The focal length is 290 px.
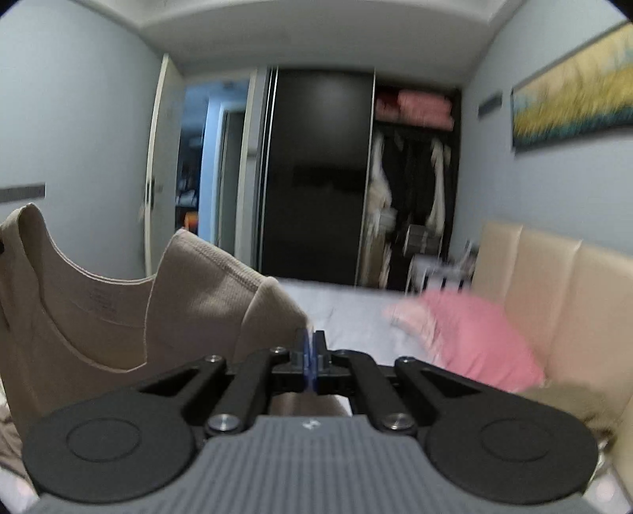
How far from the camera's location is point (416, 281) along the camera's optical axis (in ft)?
6.769

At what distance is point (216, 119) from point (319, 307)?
3.301 metres

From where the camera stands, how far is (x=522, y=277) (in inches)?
45.67

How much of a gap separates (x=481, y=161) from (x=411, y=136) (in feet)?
2.722

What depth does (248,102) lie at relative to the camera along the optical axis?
95.10 inches

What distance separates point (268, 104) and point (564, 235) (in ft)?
8.310

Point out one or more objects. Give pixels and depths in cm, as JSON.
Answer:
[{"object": "pink pillow", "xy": [467, 336], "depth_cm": 91.7}, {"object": "dark wardrobe", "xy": [321, 174], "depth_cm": 253.9}, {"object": "beige padded headboard", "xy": [554, 285], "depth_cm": 89.5}]

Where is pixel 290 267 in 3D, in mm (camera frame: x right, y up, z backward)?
(-188, 0, -2762)

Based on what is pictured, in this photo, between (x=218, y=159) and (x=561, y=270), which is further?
(x=218, y=159)

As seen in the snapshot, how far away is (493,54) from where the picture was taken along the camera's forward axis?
55.08 inches

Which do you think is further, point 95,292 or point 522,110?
point 522,110

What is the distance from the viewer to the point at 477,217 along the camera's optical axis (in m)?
1.961

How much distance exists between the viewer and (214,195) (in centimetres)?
379.4

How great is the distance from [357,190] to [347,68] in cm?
120.4

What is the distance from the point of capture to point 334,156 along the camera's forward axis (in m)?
2.488

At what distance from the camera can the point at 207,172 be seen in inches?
148.40

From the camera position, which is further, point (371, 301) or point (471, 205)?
point (471, 205)

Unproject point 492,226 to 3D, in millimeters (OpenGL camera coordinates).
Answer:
(1082, 246, -1523)
